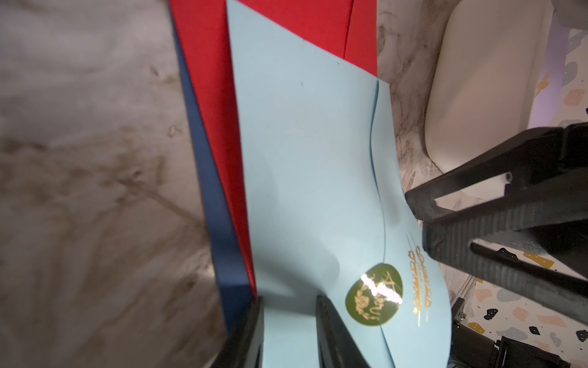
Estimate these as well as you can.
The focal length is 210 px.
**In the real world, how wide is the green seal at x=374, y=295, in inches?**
That'd be about 1.2 inches.

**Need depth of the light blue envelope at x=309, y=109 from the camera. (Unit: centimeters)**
Its depth is about 8.8 centimeters.

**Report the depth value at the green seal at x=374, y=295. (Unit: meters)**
The depth is 0.093 meters.

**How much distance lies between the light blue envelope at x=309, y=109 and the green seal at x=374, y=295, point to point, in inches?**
3.3 inches

